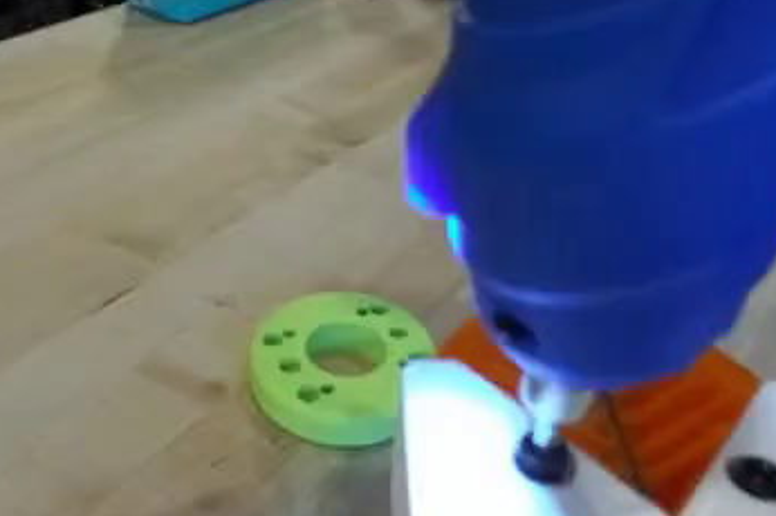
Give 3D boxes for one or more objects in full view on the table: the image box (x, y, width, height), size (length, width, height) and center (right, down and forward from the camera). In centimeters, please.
1. green plastic ring: [249, 292, 186, 154], [8.4, 7.8, 2.1], [-2.5, 5.3, 38.8] cm

